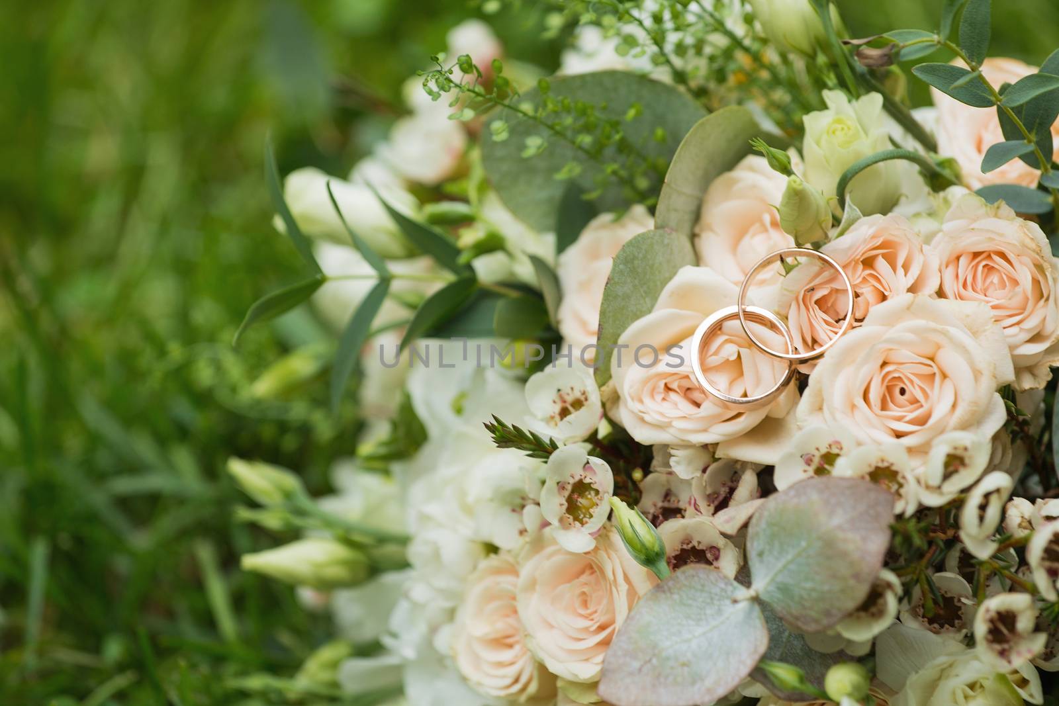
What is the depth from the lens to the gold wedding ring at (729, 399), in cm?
64.0
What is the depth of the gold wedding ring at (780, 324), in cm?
63.7
